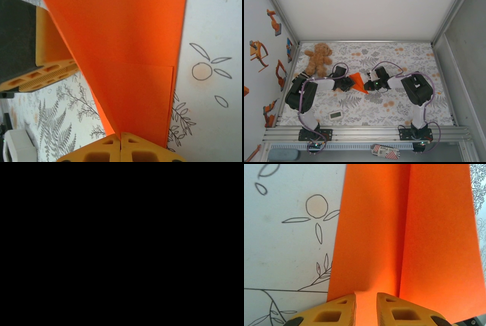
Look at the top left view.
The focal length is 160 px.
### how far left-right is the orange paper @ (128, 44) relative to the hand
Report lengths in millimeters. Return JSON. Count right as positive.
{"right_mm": 4}

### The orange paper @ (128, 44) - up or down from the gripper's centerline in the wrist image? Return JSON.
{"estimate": "up"}

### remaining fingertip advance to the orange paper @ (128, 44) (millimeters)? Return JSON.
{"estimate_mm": 25}

